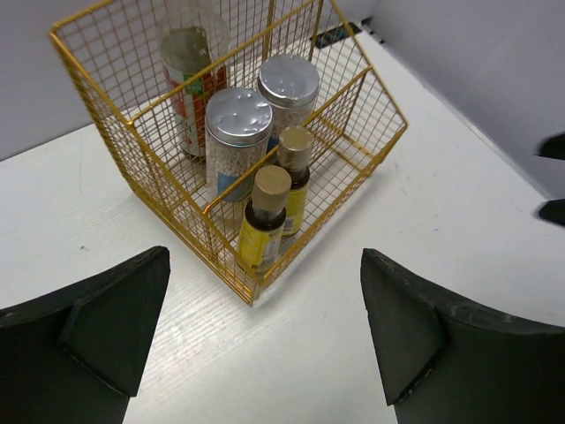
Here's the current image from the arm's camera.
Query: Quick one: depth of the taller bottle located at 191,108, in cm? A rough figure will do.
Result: about 34 centimeters
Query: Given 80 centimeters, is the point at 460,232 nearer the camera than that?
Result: yes
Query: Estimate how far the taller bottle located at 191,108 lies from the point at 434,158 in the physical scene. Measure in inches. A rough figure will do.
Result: about 15 inches
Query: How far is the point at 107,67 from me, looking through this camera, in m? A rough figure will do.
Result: about 0.44 meters
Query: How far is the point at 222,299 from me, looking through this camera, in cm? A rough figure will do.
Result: about 41 centimeters
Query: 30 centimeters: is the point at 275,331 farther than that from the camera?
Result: yes
